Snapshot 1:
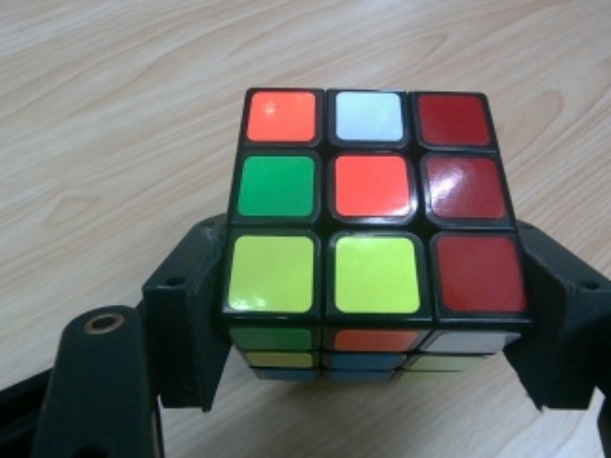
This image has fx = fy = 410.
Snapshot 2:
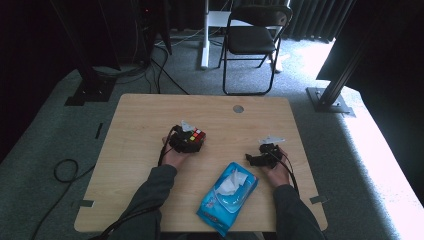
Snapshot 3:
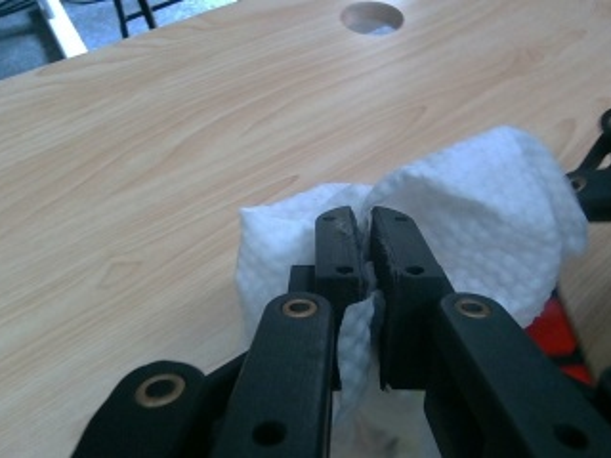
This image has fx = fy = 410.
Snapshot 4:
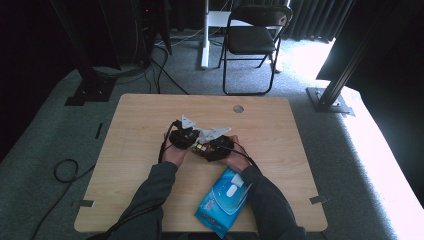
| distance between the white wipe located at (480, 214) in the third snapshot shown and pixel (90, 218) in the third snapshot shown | 197 millimeters |
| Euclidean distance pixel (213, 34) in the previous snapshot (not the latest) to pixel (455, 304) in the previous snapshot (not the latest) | 306 millimeters |
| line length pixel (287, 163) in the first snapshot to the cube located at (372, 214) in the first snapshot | 22 millimeters |
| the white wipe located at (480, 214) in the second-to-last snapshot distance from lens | 91 millimeters |
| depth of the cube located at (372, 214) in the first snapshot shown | 84 millimeters |
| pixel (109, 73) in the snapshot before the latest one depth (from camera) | 290 millimeters |
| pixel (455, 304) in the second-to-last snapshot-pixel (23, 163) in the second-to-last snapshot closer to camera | pixel (455, 304) in the second-to-last snapshot |
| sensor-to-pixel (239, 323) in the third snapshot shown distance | 183 millimeters |
